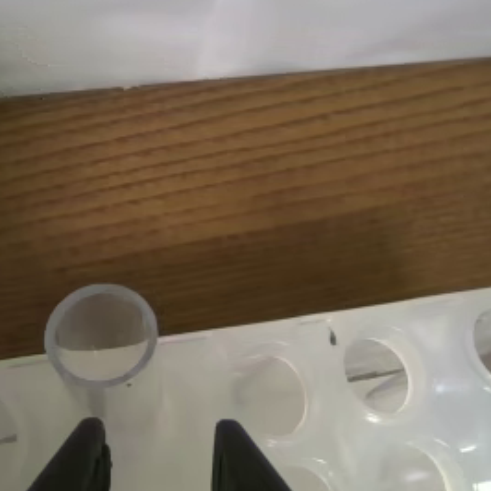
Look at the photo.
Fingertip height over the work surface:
11.3 cm
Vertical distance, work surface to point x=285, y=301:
0.0 cm
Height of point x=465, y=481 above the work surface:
8.8 cm
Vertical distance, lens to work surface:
21.5 cm
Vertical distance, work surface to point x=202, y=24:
3.4 cm
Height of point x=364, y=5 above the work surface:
3.9 cm
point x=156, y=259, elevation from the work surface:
0.0 cm
